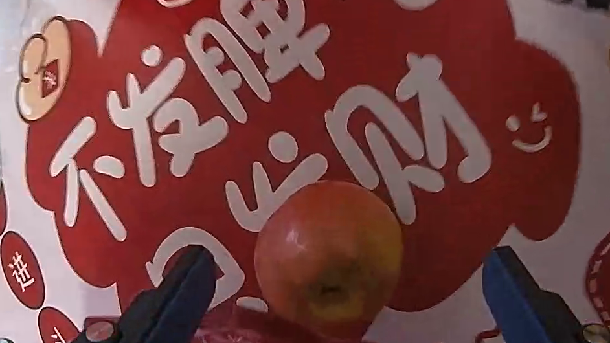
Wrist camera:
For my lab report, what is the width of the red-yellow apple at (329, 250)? 0.061 meters.
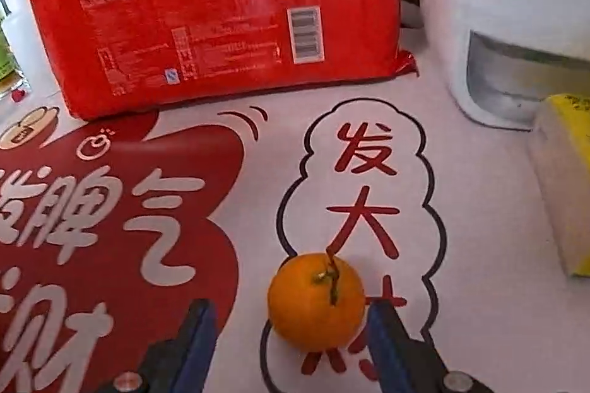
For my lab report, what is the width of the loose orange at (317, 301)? 0.039 meters.
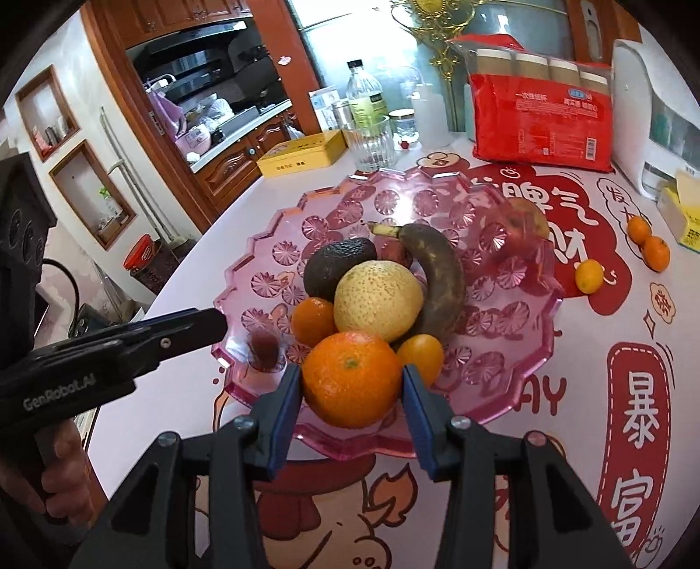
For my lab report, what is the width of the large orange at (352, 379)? 0.042 meters.
